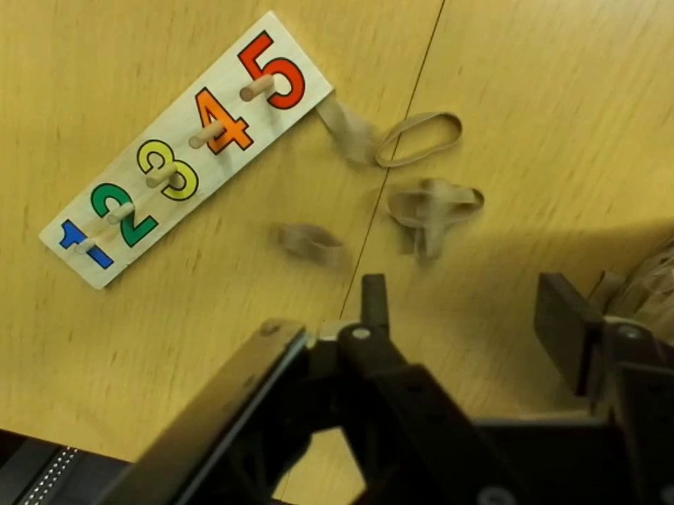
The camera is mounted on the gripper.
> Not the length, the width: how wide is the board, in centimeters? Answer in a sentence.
Side to side, the width of the board is about 5.4cm.
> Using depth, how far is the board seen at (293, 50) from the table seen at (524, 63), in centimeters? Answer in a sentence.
The 3D distance between the board and the table comes to 13.0cm.
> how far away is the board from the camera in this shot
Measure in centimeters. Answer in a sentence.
The distance from the camera to the board is 28.5cm.
